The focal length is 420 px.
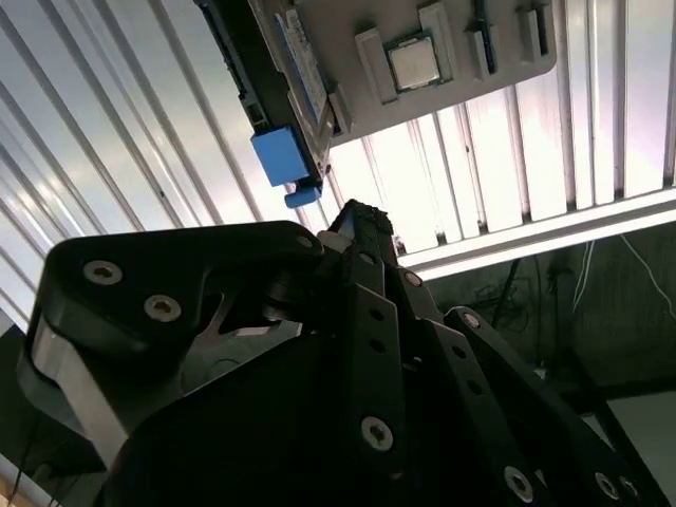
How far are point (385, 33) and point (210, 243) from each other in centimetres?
27.3

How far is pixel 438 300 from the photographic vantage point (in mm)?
1476

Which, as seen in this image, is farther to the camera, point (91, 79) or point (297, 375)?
point (91, 79)

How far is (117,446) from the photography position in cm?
6.3

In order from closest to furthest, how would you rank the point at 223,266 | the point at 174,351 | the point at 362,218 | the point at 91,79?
the point at 174,351 → the point at 223,266 → the point at 362,218 → the point at 91,79

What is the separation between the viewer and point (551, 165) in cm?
36.2

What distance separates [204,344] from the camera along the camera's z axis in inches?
3.47

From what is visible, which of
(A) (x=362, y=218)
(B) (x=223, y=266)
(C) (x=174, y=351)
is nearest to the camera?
(C) (x=174, y=351)

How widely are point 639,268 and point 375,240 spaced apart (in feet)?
5.238

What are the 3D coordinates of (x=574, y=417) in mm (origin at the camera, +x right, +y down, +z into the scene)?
(52, 37, 91)

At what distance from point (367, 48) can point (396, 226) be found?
0.161 m

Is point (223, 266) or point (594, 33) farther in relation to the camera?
point (594, 33)

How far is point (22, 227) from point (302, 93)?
368mm

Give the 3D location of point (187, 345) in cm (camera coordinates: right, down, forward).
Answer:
(-2.6, 1.6, 7.2)

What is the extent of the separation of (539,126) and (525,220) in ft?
0.293

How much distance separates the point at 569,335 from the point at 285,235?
5.587 ft

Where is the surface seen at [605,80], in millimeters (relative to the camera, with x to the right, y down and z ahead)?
(211, -134, 324)

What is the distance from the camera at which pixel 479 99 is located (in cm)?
33.6

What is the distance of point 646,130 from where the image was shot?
34.1 centimetres

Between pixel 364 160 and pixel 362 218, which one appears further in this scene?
pixel 364 160

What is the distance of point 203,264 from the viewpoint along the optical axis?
87 millimetres

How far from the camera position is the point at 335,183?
1.249 ft

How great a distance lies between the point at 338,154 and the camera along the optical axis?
366 millimetres
